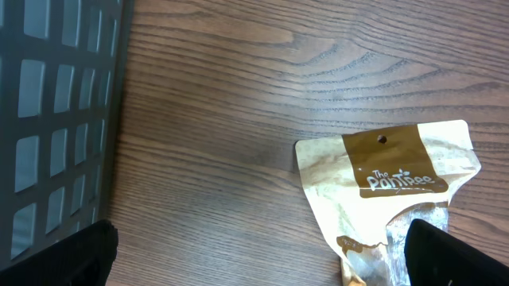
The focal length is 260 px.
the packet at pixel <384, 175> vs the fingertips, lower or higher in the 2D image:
higher
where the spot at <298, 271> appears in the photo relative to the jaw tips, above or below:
below
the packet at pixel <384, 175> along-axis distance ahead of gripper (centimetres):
11
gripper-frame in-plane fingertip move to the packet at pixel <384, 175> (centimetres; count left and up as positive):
[-11, -5]
